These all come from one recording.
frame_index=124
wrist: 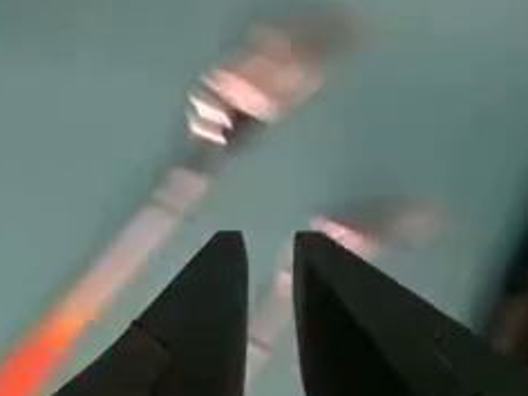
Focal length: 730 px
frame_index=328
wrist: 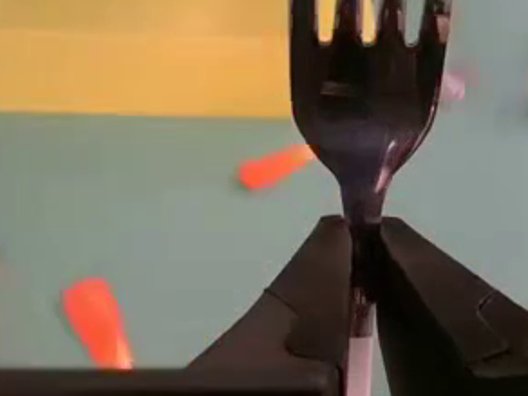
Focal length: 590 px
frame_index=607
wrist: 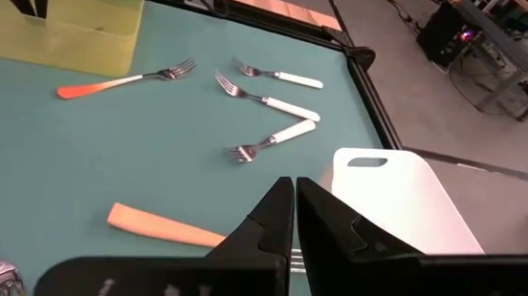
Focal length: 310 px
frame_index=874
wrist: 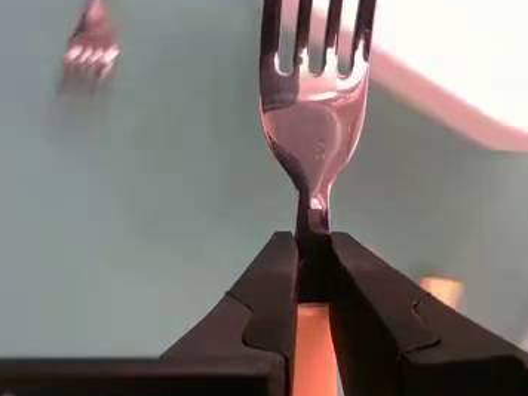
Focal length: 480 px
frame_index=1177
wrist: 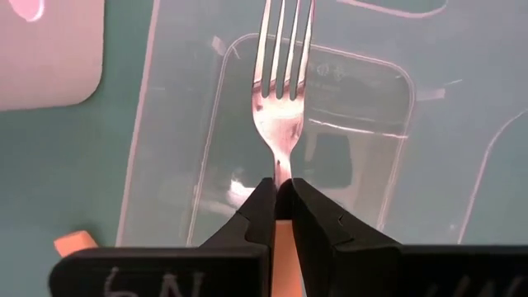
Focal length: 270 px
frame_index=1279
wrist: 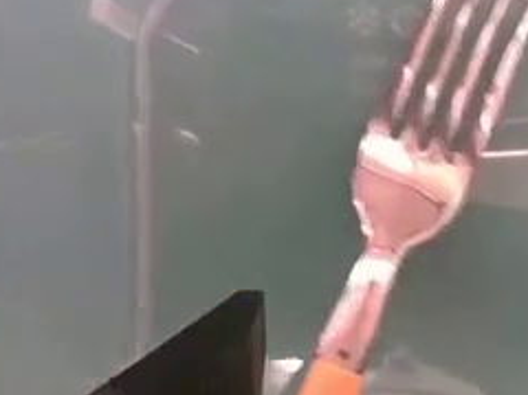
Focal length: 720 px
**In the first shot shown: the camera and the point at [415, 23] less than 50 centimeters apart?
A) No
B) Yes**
B)

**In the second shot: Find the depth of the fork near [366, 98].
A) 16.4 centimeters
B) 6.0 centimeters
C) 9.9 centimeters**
C)

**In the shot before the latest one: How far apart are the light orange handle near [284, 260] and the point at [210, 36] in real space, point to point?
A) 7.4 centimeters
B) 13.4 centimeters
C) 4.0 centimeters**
B)

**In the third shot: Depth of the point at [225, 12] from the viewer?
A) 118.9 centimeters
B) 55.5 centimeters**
B)

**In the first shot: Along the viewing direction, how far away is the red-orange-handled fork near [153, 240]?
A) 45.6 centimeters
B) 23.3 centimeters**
B)

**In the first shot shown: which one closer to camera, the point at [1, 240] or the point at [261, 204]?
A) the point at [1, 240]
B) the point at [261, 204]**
A)

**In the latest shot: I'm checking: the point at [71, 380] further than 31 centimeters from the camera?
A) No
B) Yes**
A)

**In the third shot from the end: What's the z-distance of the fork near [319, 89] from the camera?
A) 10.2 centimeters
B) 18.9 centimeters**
A)

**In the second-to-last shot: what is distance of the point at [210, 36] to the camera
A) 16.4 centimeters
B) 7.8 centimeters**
A)

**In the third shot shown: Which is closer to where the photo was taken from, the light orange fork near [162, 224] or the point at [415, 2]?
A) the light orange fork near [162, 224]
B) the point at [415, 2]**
A)

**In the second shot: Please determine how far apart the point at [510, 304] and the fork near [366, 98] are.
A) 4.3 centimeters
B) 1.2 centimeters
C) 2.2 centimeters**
A)

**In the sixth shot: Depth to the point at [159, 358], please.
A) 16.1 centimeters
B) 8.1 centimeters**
B)

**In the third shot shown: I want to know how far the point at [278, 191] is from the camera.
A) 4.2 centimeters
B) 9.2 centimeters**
B)

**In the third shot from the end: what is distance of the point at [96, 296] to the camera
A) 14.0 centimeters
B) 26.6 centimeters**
B)

